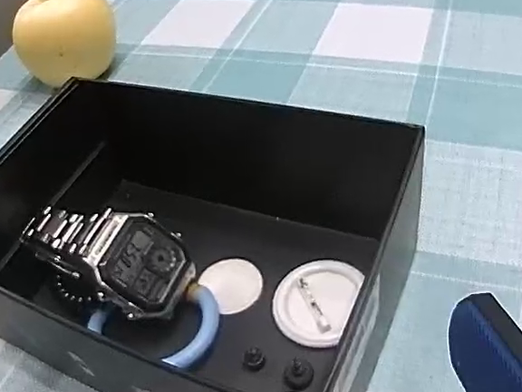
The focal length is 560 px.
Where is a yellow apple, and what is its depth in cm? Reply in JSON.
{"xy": [63, 34], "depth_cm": 36.3}
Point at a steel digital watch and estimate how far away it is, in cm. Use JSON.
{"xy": [113, 255], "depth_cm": 21.8}
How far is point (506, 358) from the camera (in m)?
0.082
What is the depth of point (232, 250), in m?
0.262
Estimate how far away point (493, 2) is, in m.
0.385
